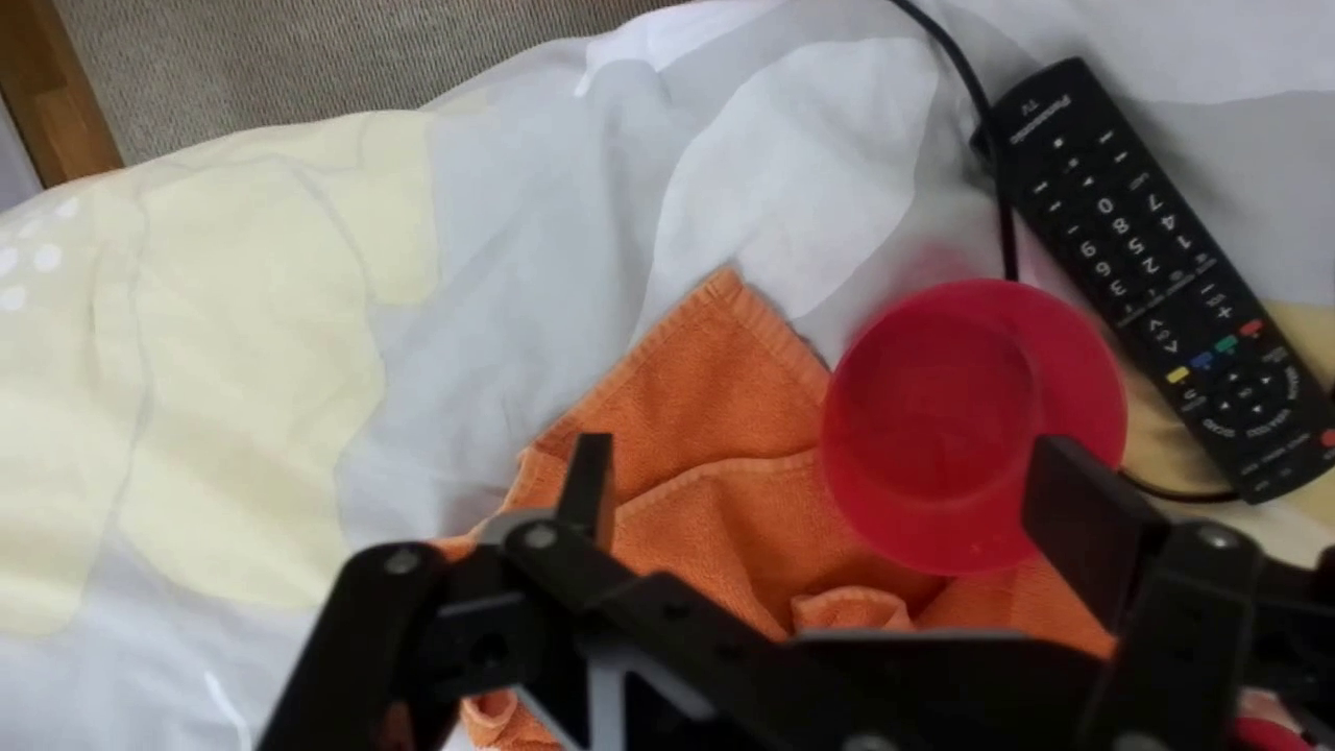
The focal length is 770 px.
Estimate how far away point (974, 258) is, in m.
0.32
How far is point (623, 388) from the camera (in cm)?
32.8
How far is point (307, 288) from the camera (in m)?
0.33
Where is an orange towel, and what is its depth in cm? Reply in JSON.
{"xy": [736, 501], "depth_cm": 34.6}
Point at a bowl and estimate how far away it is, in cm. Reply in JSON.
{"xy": [973, 418], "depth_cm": 34.0}
